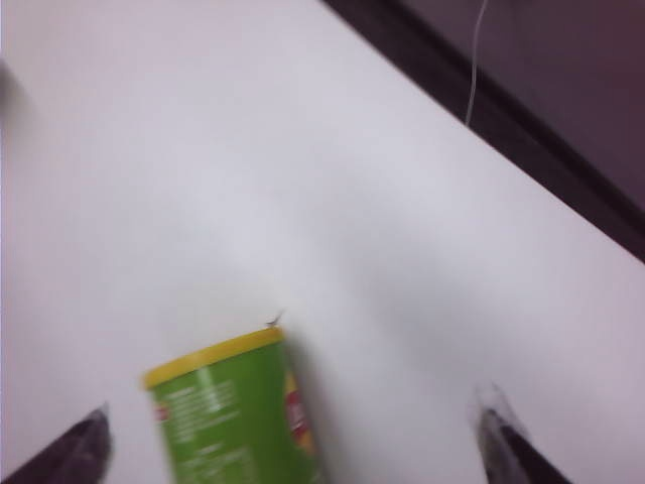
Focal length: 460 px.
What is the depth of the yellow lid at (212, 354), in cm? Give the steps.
True size: about 6.6 cm
Edges: (143, 380), (281, 330)
Apparent size = sqrt((281 - 143)^2 + (380 - 330)^2) = 147 px
Distance = focal length * true size / apparent size = 460 * 6.6 / 147 = 20.7 cm
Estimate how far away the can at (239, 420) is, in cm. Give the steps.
True size: about 6.3 cm
Edges: (165, 441), (300, 403)
Apparent size = sqrt((300 - 165)^2 + (441 - 403)^2) = 140 px
Distance = focal length * true size / apparent size = 460 * 6.3 / 140 = 20.7 cm
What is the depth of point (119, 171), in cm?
31.3
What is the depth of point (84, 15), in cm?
35.6
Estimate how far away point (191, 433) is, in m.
0.192
